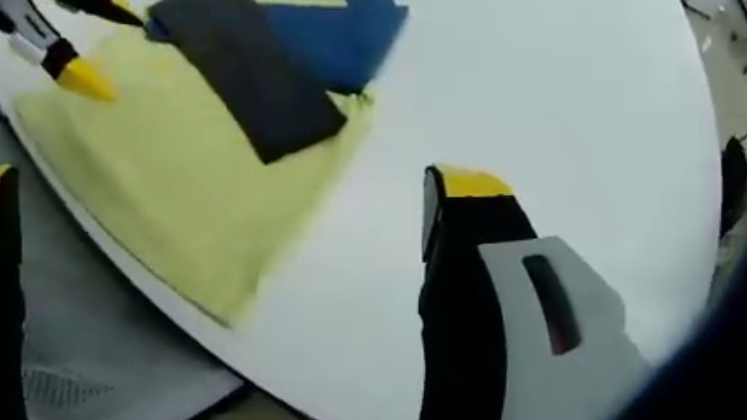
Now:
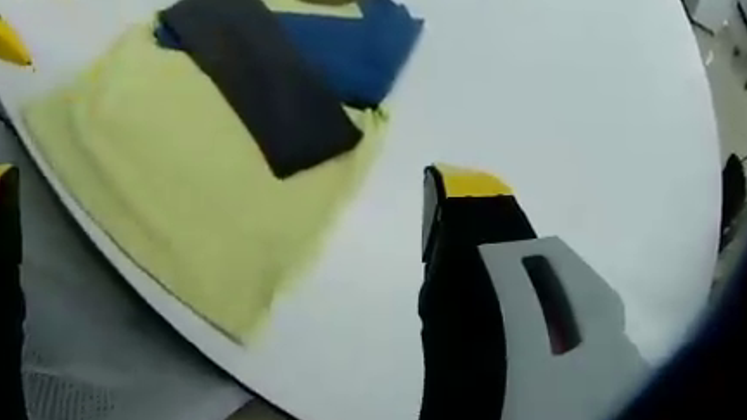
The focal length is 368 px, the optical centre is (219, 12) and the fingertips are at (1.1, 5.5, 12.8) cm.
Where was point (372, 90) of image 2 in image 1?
[356, 76]
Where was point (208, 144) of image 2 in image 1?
[196, 133]
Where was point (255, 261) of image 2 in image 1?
[242, 247]
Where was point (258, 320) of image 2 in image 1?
[244, 303]
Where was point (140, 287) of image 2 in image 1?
[134, 277]
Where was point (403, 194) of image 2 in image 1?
[387, 175]
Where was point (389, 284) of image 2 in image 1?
[377, 264]
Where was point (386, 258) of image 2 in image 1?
[373, 237]
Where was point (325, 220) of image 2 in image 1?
[311, 203]
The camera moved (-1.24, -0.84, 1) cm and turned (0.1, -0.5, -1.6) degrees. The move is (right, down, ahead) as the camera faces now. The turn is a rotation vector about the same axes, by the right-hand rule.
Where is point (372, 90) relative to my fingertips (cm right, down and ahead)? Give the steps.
Same point in image 1: (356, 76)
Lens distortion: too large to triangulate
Estimated depth ≈ 34.0 cm
Right of the camera ≈ 15.4 cm
Down from the camera ≈ 7.9 cm
From the fingertips = (right, down, depth) - fingertips = (15.4, 7.9, 34.0) - (1.1, 5.5, 12.8) = (14.3, 2.4, 21.2) cm
If I closed now, would that point be between the fingertips? no
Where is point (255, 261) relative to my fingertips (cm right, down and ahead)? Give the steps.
Same point in image 1: (242, 247)
Lens distortion: too large to triangulate
Estimated depth ≈ 23.4 cm
Right of the camera ≈ 2.7 cm
Down from the camera ≈ 19.2 cm
From the fingertips = (right, down, depth) - fingertips = (2.7, 19.2, 23.4) - (1.1, 5.5, 12.8) = (1.6, 13.7, 10.6) cm
If I closed now, would that point be between the fingertips? no
